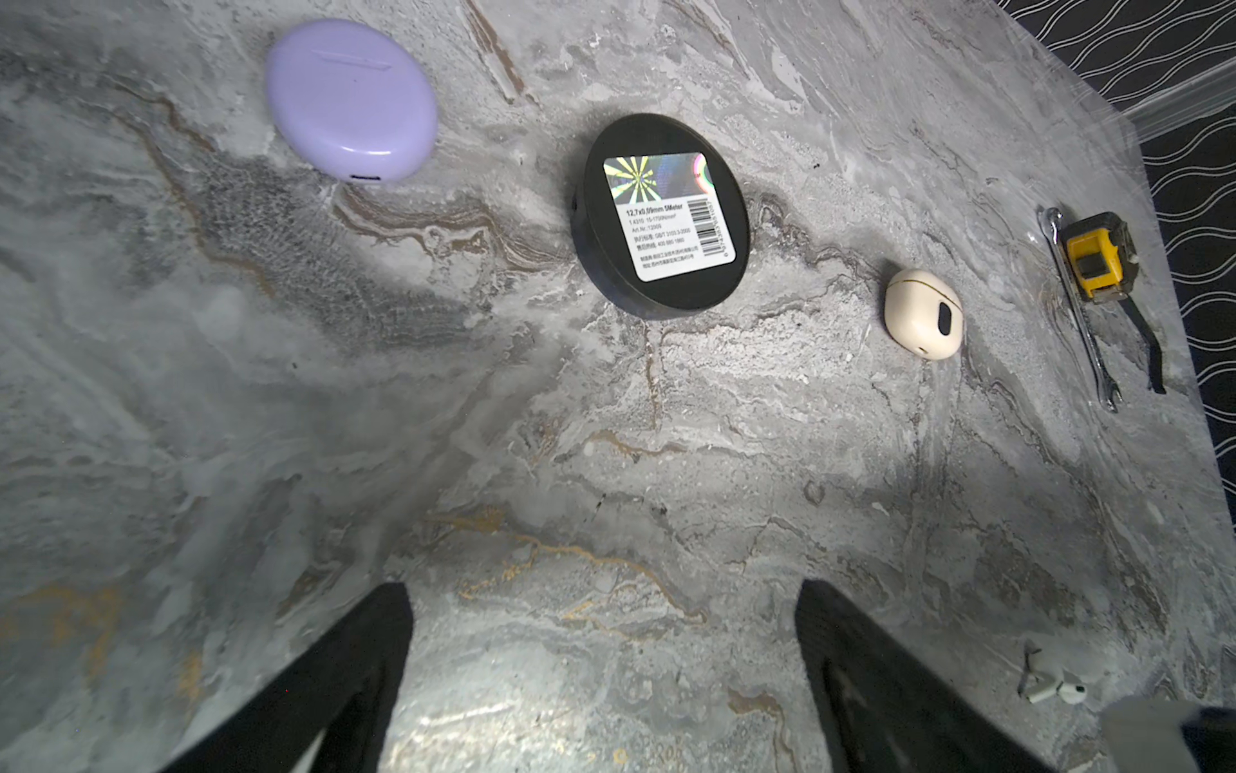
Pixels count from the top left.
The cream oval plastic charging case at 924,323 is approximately 5 cm in width.
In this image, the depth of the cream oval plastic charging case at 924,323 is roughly 25 cm.
